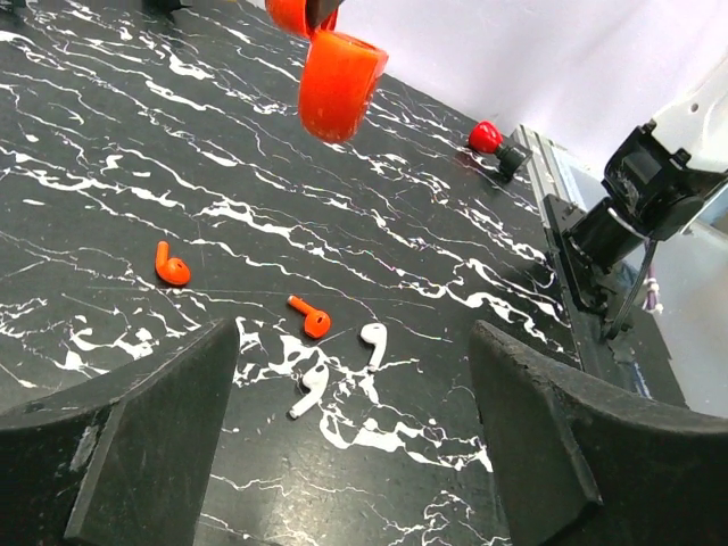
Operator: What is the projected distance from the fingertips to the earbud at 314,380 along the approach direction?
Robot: 3.4cm more.
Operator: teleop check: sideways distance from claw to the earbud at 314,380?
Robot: Something like 2.1cm left.
